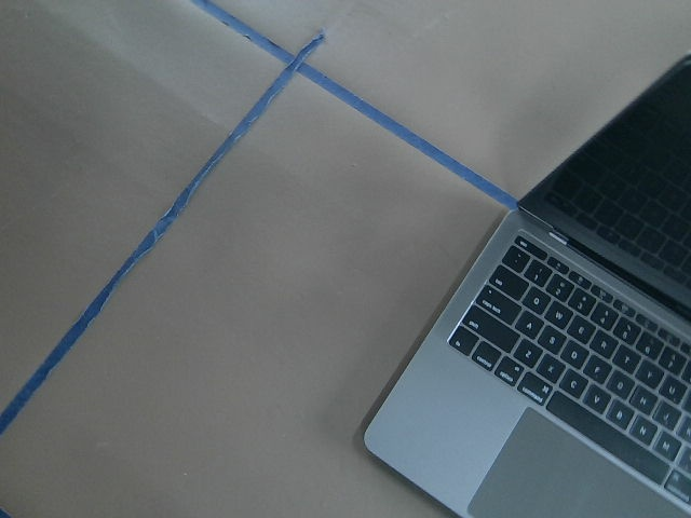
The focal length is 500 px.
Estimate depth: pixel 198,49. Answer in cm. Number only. 42.0
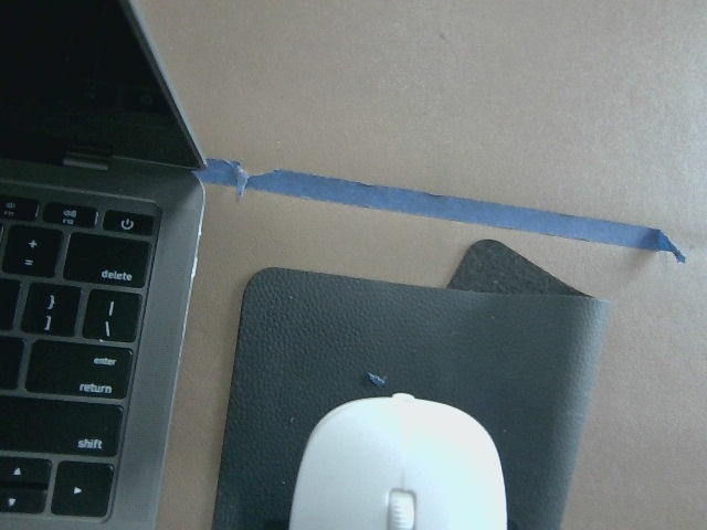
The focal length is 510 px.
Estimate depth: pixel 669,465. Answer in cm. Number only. 21.1
